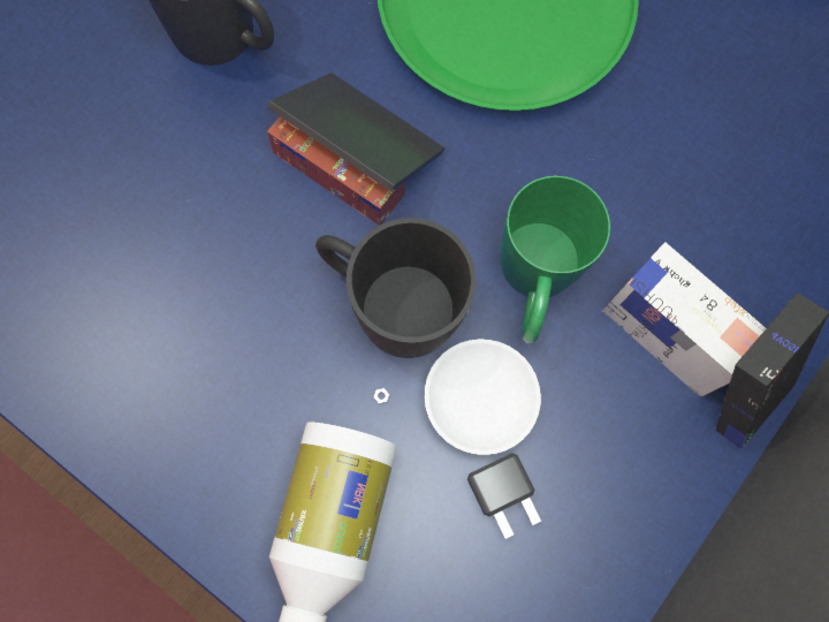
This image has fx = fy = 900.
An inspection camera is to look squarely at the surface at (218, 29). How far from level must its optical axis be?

3°

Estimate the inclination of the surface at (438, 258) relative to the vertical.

6°

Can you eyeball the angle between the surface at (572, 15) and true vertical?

90°

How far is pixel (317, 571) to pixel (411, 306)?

8.2 inches

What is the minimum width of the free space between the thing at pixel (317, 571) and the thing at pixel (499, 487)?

2.3 inches

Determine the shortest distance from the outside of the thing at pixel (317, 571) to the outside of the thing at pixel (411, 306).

2.5 inches

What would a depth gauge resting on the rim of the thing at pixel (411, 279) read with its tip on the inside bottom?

3.1 inches

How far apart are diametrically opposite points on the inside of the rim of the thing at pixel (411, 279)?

3.2 inches

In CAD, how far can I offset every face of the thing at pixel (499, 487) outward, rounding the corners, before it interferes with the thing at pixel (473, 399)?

0.3 inches

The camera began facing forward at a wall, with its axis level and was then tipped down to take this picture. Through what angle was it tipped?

75°

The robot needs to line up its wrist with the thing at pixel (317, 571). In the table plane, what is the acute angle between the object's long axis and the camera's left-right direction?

76°

